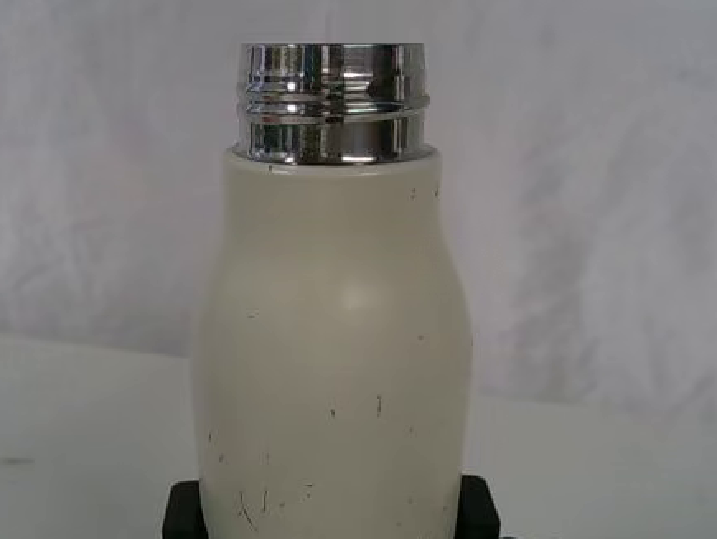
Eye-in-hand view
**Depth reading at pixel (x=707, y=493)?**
roughly 397 mm

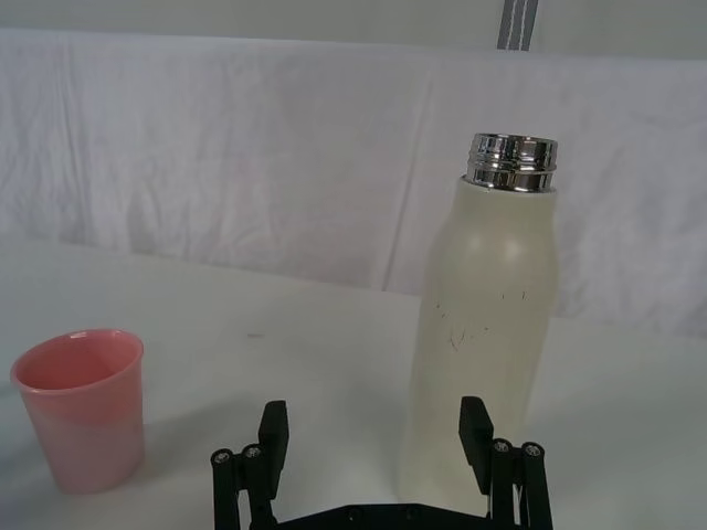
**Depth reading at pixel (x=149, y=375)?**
roughly 382 mm

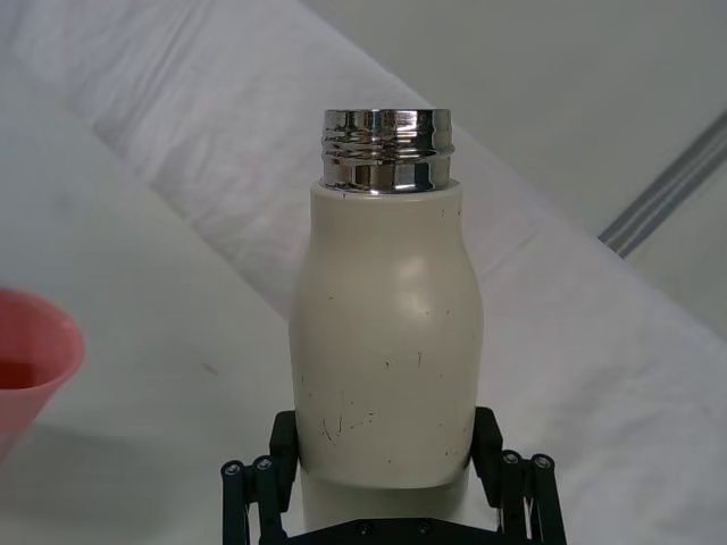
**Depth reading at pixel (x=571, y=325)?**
roughly 515 mm

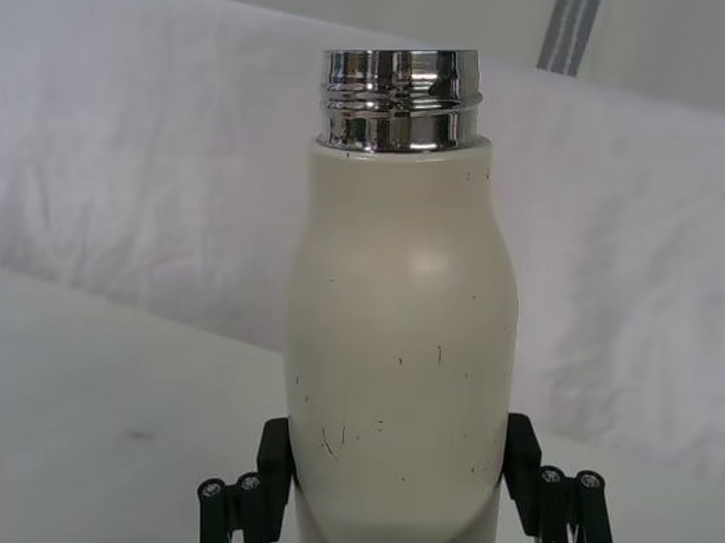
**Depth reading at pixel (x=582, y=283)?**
roughly 519 mm

